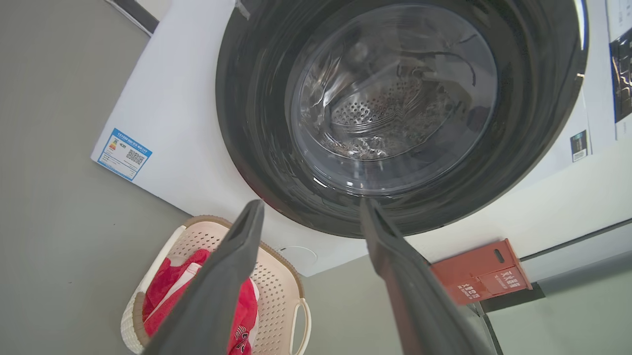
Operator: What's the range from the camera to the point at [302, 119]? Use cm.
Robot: 38.3
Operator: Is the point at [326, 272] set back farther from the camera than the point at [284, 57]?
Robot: Yes
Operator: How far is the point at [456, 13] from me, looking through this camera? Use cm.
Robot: 26.5
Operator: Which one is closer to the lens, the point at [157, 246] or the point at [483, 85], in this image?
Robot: point at [483, 85]
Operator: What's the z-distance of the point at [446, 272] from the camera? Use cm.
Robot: 130.7
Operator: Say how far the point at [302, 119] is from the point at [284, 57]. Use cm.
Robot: 10.4
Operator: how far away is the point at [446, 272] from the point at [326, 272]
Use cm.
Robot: 88.2
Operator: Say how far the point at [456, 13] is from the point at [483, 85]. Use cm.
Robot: 11.3
